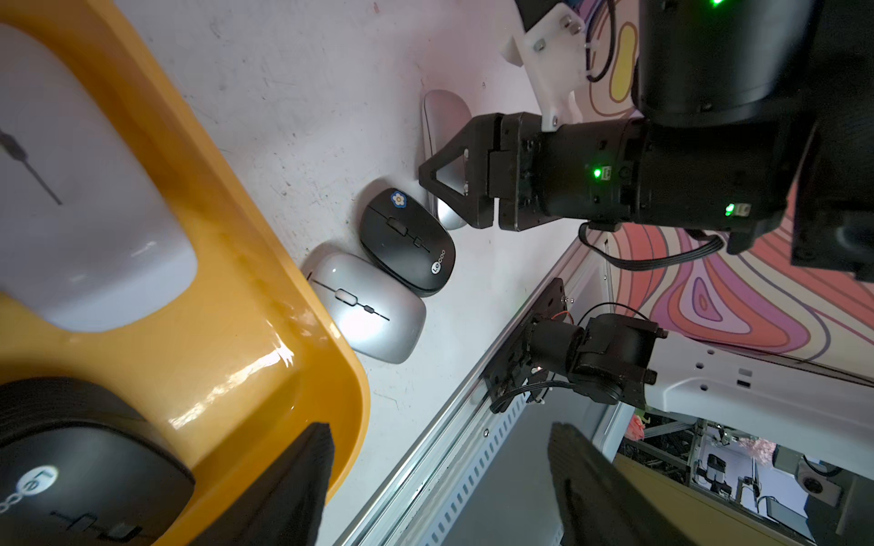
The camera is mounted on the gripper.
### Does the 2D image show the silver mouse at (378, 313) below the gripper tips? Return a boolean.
False.

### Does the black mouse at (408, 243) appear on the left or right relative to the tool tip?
My answer: left.

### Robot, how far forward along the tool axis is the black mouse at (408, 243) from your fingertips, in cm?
Around 15 centimeters forward.

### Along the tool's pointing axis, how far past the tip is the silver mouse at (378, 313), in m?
0.12 meters forward.

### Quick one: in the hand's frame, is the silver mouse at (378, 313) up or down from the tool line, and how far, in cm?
Move the gripper 4 centimeters down.

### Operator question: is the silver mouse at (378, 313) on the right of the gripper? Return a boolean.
False

